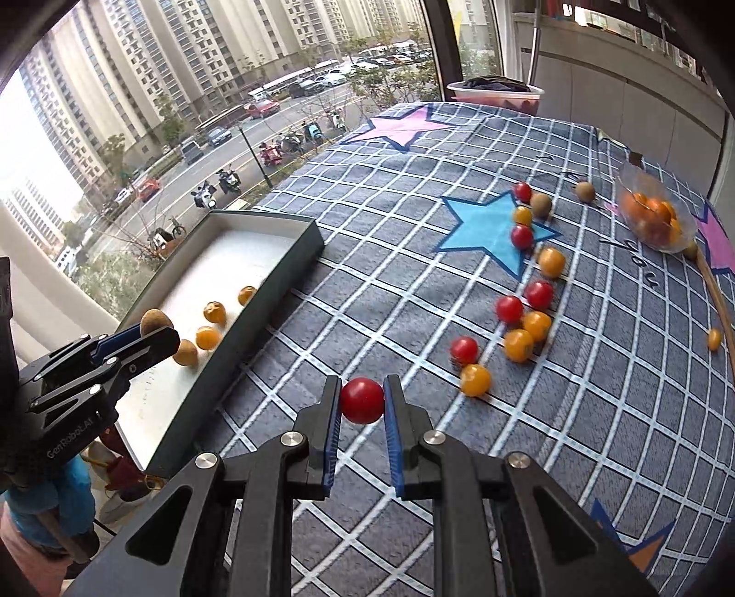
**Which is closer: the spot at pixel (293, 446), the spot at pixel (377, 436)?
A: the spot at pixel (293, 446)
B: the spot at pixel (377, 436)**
A

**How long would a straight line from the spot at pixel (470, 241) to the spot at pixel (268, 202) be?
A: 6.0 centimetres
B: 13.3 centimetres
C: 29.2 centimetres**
C

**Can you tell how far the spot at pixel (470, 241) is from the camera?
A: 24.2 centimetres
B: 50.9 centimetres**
A

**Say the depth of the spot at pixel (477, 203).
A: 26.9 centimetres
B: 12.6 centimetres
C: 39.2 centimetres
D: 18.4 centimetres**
A

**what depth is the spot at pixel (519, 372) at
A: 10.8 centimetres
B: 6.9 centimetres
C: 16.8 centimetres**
C

